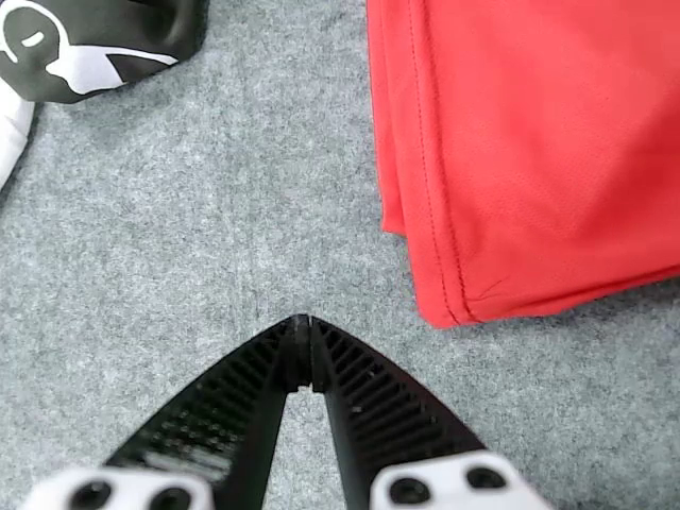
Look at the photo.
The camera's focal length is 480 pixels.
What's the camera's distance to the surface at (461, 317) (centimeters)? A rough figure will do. 18 centimeters
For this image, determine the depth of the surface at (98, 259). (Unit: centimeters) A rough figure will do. 24 centimeters
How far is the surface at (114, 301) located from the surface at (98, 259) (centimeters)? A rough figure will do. 2 centimeters
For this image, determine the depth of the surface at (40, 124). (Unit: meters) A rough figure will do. 0.25 meters
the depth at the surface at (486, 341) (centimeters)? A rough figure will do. 19 centimeters
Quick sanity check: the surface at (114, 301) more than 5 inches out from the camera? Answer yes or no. yes
